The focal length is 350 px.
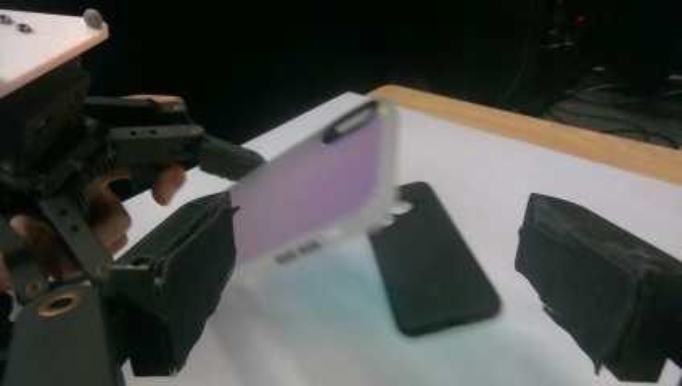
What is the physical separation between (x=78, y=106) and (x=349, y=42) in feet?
4.396

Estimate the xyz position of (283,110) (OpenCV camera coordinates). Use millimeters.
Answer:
(-204, -297, 1264)

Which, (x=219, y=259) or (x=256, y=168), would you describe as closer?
(x=219, y=259)

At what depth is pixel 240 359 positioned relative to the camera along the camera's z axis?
256 mm

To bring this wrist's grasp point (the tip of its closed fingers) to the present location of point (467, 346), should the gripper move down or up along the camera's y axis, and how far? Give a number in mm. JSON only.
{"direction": "down", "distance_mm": 97}

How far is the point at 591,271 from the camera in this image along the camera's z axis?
0.070 metres

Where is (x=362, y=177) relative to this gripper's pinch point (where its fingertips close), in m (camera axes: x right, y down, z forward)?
(-0.001, -0.012, 0.010)

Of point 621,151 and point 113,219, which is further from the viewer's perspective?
point 621,151

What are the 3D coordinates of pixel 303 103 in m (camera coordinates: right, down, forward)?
(-0.140, -0.334, 1.322)

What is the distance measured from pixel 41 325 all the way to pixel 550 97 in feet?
6.504

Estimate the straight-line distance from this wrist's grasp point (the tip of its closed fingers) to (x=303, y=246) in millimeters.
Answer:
32

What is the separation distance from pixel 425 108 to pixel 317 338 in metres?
0.415

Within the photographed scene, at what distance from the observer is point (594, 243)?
70 mm

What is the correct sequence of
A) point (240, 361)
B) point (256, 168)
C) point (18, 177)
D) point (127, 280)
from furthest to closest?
point (240, 361), point (256, 168), point (18, 177), point (127, 280)

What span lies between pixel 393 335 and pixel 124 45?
950 millimetres

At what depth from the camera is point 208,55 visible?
1.003 meters

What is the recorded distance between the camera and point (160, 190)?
216mm

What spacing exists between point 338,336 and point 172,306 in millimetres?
211

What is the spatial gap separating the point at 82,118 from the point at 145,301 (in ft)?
0.528

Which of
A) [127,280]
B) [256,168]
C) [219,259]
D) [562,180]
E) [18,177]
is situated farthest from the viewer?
[562,180]

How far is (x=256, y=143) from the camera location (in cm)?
53.0

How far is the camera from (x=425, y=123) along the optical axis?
49.0 centimetres

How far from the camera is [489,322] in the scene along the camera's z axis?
244 millimetres

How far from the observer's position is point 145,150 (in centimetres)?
19.3

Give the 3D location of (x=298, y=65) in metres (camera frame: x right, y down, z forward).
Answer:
(-0.149, -0.452, 1.242)

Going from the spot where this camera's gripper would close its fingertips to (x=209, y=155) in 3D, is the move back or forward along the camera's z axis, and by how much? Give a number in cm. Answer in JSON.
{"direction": "forward", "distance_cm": 9.4}
